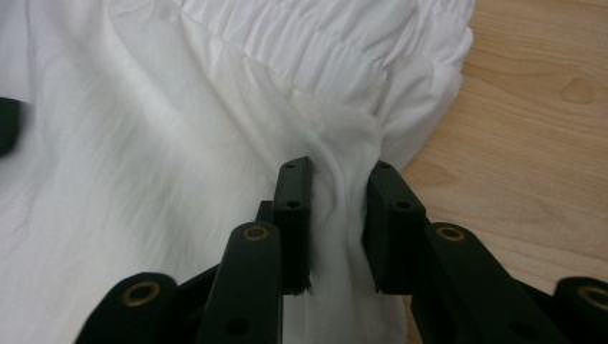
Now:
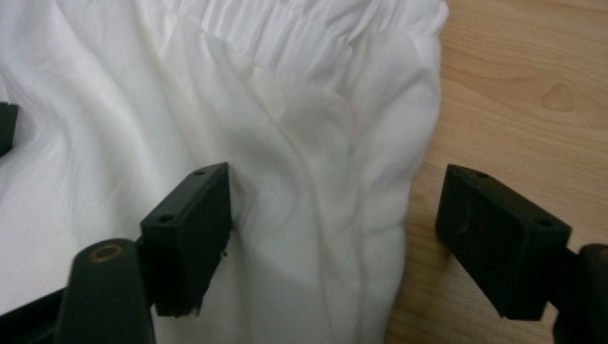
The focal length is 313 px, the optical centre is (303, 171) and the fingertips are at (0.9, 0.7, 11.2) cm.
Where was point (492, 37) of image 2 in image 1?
[511, 36]
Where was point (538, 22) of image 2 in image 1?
[556, 20]
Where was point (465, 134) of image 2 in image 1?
[484, 125]
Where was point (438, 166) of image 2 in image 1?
[459, 155]
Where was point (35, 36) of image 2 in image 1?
[90, 54]
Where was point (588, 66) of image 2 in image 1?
[606, 61]
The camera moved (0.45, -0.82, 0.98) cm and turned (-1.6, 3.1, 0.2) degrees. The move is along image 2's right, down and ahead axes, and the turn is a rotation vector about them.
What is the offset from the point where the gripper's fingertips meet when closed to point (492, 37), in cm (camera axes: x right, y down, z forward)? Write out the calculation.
Match in image 1: (511, 36)
Lens distortion: small
With the camera's turn undone = (511, 36) rotated by (1.6, -3.1, -0.2) degrees = (489, 30)
Disparity in y = 30 - 37 = -7 px, too small to triangulate
Estimated depth ≈ 13.8 cm
Right of the camera = (x - centre x) * depth / focal length = (492 - 303) * 13.8 / 313 = 8.3 cm
Down from the camera = (y - centre y) * depth / focal length = (37 - 171) * 13.8 / 313 = -5.9 cm
From the fingertips = (right, down, depth) - fingertips = (8.3, -5.9, 13.8) - (0.9, 0.7, 11.2) = (7.4, -6.6, 2.6) cm
Between the fingers? no
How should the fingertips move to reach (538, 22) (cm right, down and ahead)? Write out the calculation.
Match in image 1: (556, 20)
Lens distortion: small
With the camera's turn undone = (556, 20) rotated by (1.6, -3.1, -0.2) degrees = (532, 15)
Disparity in y = 15 - 22 = -7 px, too small to triangulate
Estimated depth ≈ 14.2 cm
Right of the camera ≈ 10.8 cm
Down from the camera ≈ -6.9 cm
From the fingertips = (right, down, depth) - fingertips = (10.8, -6.9, 14.2) - (0.9, 0.7, 11.2) = (9.9, -7.6, 3.0) cm
Between the fingers? no
